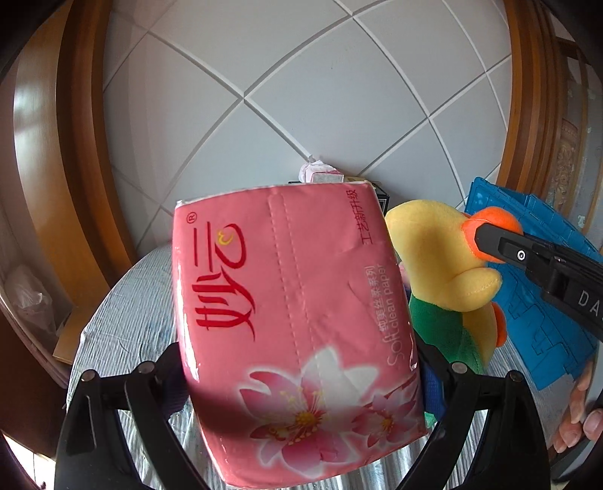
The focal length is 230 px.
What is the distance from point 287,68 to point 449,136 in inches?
23.91

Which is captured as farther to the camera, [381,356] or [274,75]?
[274,75]

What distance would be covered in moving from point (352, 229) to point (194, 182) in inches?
26.83

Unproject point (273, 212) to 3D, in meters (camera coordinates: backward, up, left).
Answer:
(-0.085, 0.016, 0.010)

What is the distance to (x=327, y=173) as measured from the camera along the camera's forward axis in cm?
56.3

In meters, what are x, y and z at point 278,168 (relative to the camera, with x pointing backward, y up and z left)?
(-0.655, 0.256, 0.065)

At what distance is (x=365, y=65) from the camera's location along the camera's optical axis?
1.600 feet

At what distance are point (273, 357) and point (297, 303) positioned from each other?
20 millimetres

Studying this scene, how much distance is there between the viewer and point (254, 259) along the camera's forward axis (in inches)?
3.12

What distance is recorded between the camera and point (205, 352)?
0.226 feet

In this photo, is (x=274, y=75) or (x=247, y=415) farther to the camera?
(x=274, y=75)

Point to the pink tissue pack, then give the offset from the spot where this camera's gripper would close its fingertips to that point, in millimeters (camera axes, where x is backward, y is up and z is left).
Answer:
[298, 332], offset (57, 9, 0)

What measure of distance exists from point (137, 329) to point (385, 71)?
97.1 centimetres

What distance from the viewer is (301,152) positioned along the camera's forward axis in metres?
0.636

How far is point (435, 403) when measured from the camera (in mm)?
62

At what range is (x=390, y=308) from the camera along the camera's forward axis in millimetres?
78

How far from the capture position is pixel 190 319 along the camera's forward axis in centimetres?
7.2
